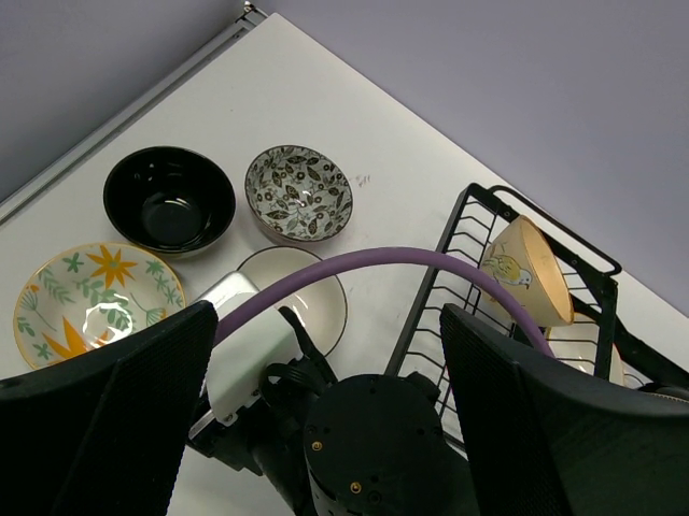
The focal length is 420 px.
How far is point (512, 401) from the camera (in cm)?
8.7
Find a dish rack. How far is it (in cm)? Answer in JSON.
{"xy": [587, 274], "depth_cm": 47.1}
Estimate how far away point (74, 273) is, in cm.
35.1
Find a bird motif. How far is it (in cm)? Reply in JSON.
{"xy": [503, 268], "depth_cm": 38.7}
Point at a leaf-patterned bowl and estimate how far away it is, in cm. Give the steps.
Location: (297, 190)
Edge pixels: (298, 146), (298, 241)
Size in the image = 241 - 146 = 95 px
True size ≈ 10.5 cm
Depth = focal length · true size / size in the image = 420 · 10.5 / 95 = 46.4 cm
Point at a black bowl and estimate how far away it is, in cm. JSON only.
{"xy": [168, 198], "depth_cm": 42.6}
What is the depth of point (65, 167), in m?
0.437
